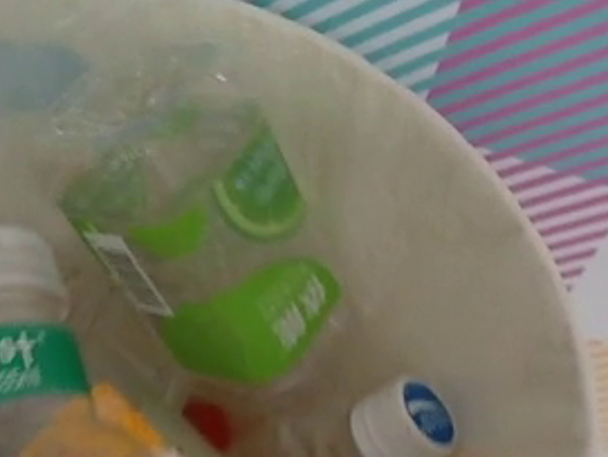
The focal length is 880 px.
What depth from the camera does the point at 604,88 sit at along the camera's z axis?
11.92 inches

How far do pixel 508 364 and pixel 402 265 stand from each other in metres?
0.058

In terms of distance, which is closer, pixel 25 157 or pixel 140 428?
pixel 140 428

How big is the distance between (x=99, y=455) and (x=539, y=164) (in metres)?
0.200

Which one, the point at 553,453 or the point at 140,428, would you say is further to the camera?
the point at 140,428

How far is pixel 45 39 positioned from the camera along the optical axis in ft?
0.965

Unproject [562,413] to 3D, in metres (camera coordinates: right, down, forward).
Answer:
(0.066, 0.047, 0.216)

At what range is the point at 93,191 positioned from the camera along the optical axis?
272mm

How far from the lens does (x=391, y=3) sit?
301 millimetres

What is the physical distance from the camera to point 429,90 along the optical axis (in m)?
0.321

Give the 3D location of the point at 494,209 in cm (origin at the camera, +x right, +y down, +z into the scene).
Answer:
(5.5, -0.5, 25.2)

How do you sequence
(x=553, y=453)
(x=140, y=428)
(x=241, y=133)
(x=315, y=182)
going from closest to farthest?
(x=553, y=453) → (x=140, y=428) → (x=241, y=133) → (x=315, y=182)

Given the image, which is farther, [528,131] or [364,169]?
[528,131]

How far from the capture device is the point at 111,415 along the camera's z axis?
0.252 metres

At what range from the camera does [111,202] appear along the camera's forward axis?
0.878 ft

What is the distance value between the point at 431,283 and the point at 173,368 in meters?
0.095

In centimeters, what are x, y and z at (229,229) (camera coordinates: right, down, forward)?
(-2.2, 0.1, 26.7)

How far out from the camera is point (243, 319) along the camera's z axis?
10.79 inches

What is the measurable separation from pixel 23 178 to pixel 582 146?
20.3cm

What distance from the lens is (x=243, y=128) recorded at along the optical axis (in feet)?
0.921

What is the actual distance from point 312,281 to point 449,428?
66mm

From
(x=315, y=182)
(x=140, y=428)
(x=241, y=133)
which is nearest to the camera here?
(x=140, y=428)

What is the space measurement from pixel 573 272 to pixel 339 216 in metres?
0.119
